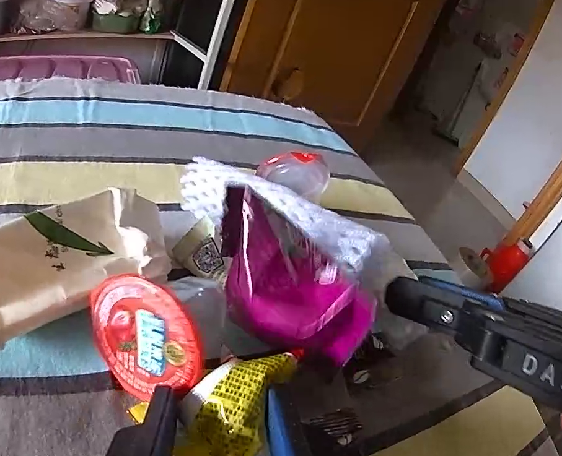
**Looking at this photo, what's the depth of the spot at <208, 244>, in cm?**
I'd estimate 17.6 cm.

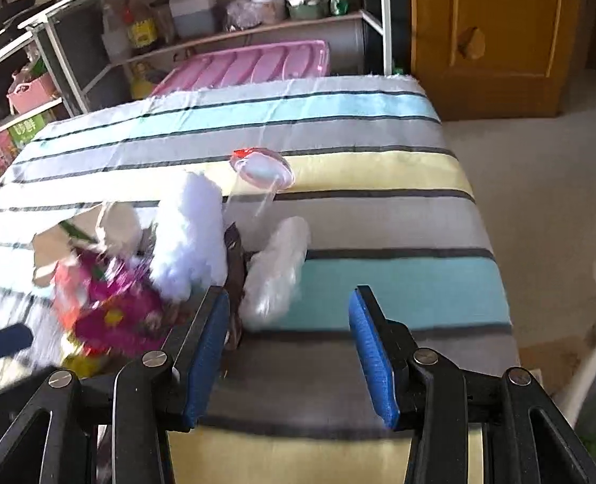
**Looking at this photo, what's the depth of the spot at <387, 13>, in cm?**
I'd estimate 71.6 cm.

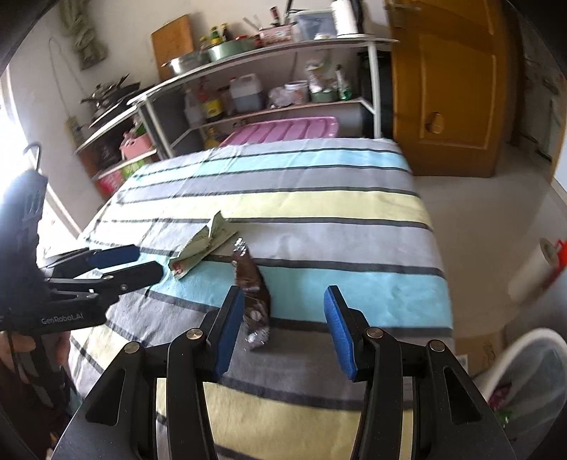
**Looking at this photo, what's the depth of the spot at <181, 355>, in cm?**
I'd estimate 6.2 cm.

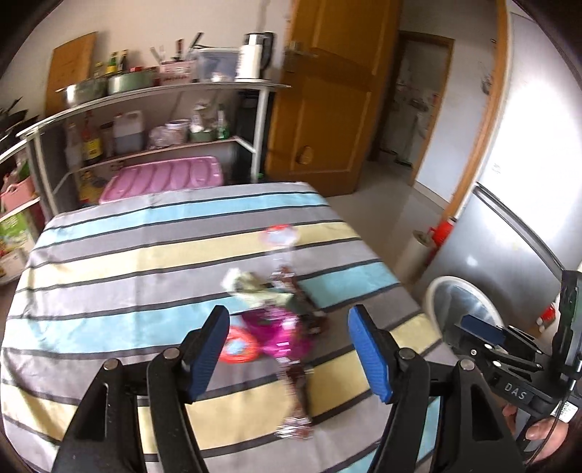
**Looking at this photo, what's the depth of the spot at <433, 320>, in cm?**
I'd estimate 29.3 cm.

